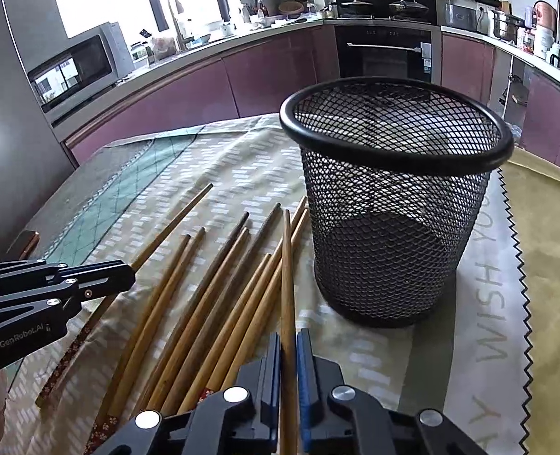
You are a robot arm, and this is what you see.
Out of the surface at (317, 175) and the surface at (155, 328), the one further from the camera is the surface at (155, 328).
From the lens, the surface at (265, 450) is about 59 millimetres away.
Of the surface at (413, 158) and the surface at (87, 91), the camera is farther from the surface at (87, 91).
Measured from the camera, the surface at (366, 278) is 115 millimetres away.
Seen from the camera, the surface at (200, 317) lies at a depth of 152 millimetres.
